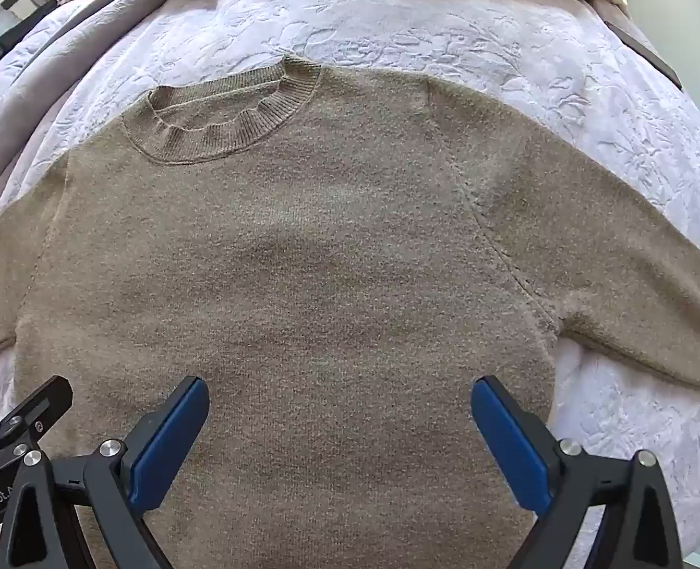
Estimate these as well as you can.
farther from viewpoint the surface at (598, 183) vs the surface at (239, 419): The surface at (598, 183)
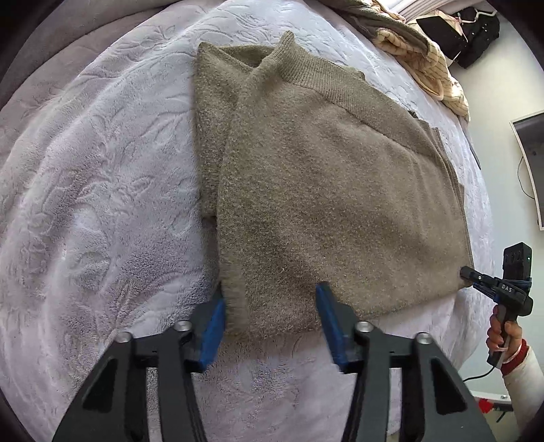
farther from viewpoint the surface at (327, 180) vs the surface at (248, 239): The surface at (327, 180)
